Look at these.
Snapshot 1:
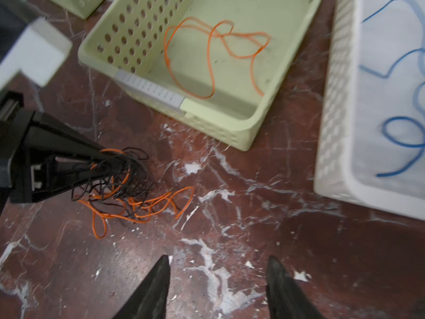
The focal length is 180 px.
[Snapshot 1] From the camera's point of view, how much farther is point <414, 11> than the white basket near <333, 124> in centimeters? 6.3 centimeters
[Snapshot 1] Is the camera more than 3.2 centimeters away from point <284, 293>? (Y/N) Y
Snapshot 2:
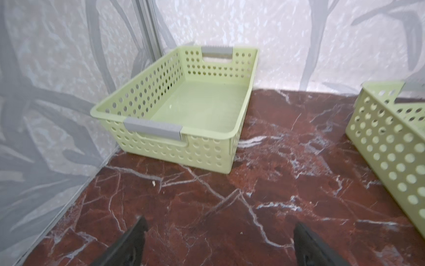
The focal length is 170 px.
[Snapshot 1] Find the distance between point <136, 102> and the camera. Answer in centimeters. 27.2 centimeters
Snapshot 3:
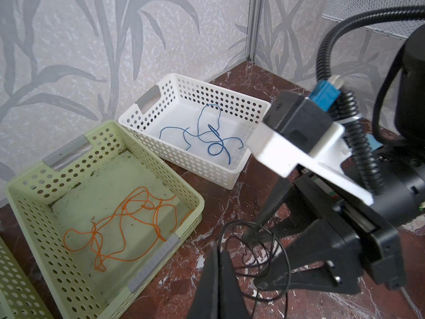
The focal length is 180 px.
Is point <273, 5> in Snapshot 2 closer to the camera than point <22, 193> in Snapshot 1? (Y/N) N
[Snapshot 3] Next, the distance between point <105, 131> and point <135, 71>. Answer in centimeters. 17.8 centimeters
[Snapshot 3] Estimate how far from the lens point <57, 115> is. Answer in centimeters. 41.2 centimeters
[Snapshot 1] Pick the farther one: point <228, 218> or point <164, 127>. point <164, 127>
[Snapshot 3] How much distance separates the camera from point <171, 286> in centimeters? 30.0 centimeters
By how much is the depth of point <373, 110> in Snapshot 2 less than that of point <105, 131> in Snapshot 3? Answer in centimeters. 19.1 centimeters
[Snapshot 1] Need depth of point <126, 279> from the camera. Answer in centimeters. 20.4 centimeters
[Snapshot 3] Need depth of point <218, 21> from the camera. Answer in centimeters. 56.7 centimeters
